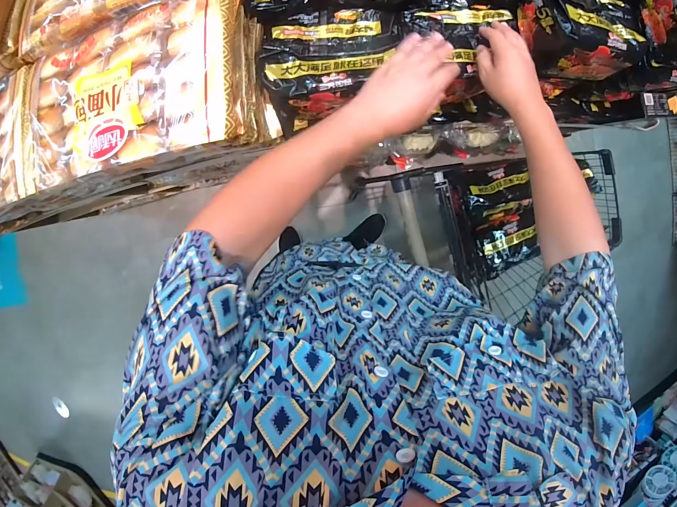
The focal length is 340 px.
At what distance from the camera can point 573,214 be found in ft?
1.064

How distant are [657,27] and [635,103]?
364mm

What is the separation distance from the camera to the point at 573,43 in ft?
1.007

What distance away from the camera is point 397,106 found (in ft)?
1.120

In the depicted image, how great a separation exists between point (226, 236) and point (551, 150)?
1.256 ft

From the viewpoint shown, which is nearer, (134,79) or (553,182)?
(134,79)

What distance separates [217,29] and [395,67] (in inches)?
8.44

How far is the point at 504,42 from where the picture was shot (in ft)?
1.105

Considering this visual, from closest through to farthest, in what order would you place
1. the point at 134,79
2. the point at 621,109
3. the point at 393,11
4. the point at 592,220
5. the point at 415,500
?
the point at 415,500 → the point at 134,79 → the point at 592,220 → the point at 393,11 → the point at 621,109

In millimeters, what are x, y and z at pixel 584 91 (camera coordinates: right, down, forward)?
(511, -346, 504)

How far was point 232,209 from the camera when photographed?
0.997 feet

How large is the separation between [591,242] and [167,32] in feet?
1.803

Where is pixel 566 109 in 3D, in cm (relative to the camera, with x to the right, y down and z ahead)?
(50.2, -32.5, 57.1)

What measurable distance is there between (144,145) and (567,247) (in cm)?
49.8

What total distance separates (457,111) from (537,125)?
8.98 inches

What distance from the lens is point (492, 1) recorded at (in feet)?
1.321

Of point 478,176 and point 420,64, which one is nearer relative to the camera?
point 420,64

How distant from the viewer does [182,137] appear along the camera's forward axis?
0.309m

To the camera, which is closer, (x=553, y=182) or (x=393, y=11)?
(x=553, y=182)

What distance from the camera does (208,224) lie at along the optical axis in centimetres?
30.1

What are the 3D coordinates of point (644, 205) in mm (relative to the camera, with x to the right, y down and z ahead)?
(2089, -297, 1568)

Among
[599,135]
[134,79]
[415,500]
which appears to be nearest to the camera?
[415,500]

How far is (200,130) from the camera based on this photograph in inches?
11.94
